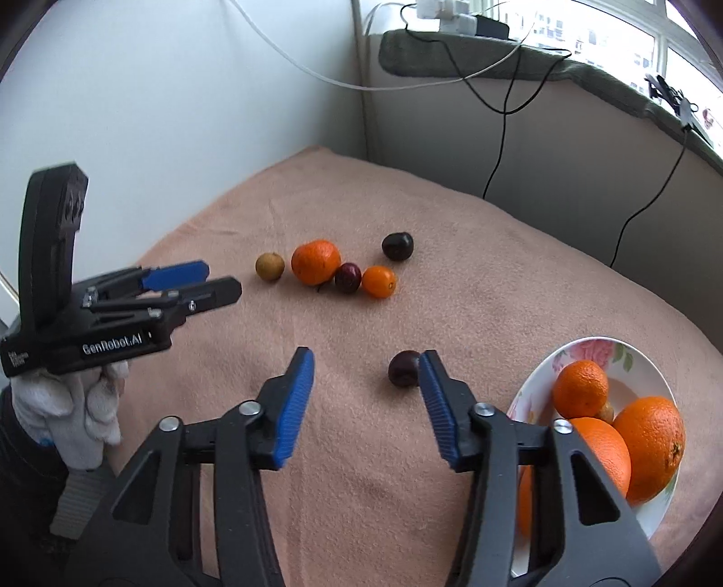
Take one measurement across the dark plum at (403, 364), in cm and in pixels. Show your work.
Physical size ~ 2.4 cm
Edge pixels: (402, 387), (404, 350)
Size in the image = sqrt((404 - 402)**2 + (387 - 350)**2) = 37 px
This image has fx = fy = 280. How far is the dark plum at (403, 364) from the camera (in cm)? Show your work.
Depth = focal length * physical size / size in the image = 280 * 2.4 / 37 = 18.2 cm
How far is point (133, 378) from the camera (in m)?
0.181
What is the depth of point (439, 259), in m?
0.242
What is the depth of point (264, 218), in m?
0.307
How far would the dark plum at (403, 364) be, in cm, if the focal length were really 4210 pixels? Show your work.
Depth = focal length * physical size / size in the image = 4210 * 2.4 / 37 = 273.1 cm
